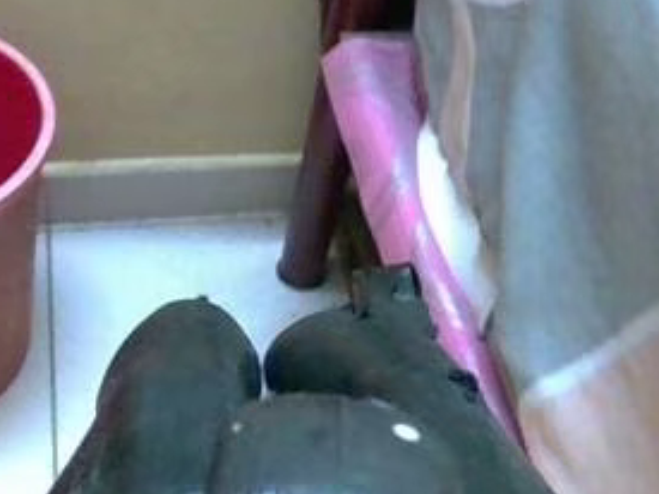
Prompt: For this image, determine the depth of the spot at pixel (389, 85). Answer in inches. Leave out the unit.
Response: 27.4

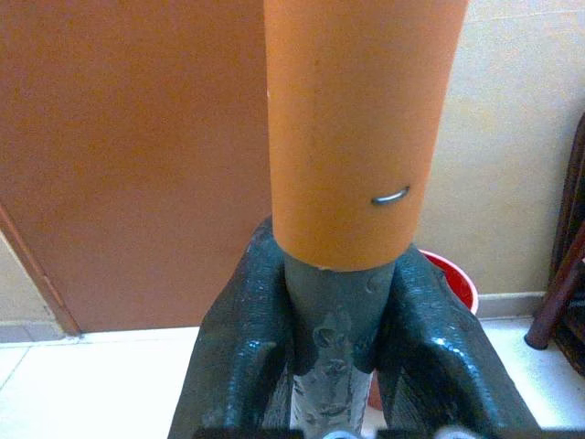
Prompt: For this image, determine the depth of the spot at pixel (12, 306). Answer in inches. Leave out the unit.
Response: 37.3

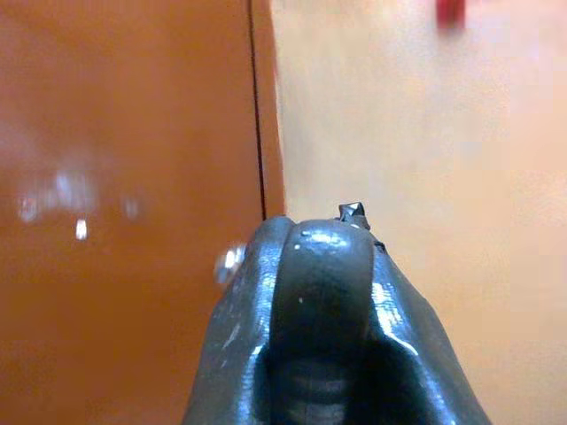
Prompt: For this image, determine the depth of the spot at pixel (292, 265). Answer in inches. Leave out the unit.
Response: 2.4

